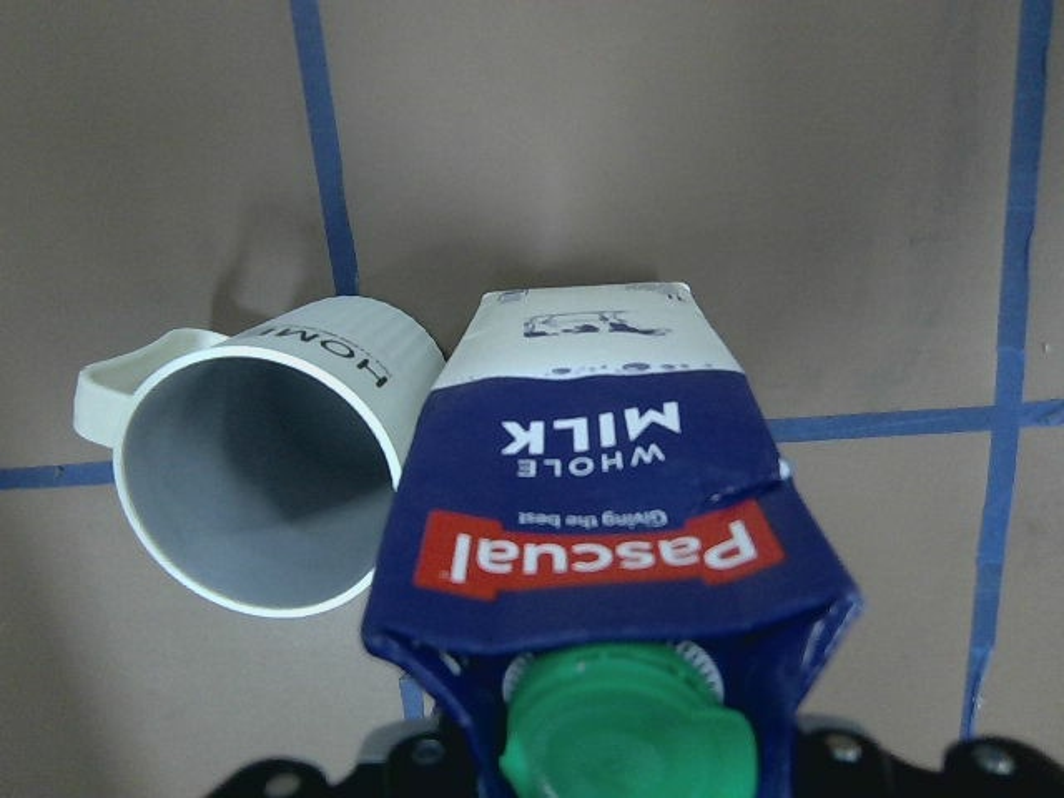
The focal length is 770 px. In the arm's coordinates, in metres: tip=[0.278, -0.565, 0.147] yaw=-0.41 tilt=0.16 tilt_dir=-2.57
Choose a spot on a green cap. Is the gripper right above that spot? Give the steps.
Green cap: at (615, 724)
Going straight down, the gripper lands at: (598, 453)
Error right in the image ≈ 0.005 m
Error up in the image ≈ 0.026 m, after correcting for the viewing angle (in raw pixels, the point is below the landing spot)
Image right, in the arm's axes = (cos(yaw), sin(yaw)) = (cos(-0.41), sin(-0.41)) = (0.917, -0.399)
Image up, in the arm's axes = (-sin(yaw), cos(yaw)) = (0.399, 0.917)
Move = error right × image right + error up × image up = 0.005 × (0.917, -0.399) + 0.026 × (0.399, 0.917) = (0.015, 0.022) m
Goal = tip + move = (0.278, -0.565) + (0.015, 0.022) = (0.293, -0.543) m
Distance to move = √(0.015² + 0.022²) = 0.027 m
Lined up (within 0.02 m)? 0.027 ≥ 0.02, so no
